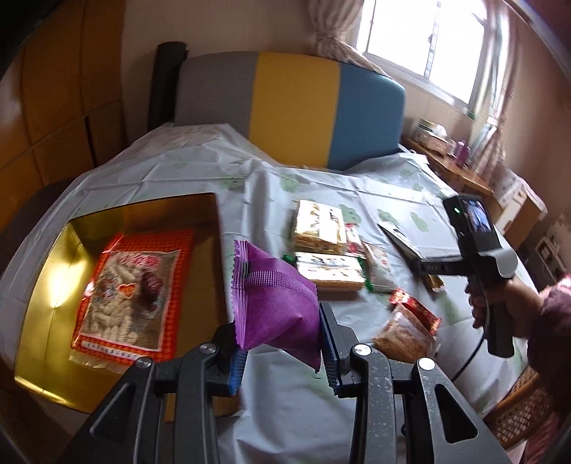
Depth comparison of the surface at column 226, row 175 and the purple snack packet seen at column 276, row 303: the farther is the surface at column 226, row 175.
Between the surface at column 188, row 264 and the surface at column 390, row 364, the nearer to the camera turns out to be the surface at column 390, row 364.
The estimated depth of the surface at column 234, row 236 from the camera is 30.7 centimeters.
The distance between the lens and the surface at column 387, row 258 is 31.1 centimeters.
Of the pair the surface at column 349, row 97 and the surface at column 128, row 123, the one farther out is the surface at column 128, row 123.
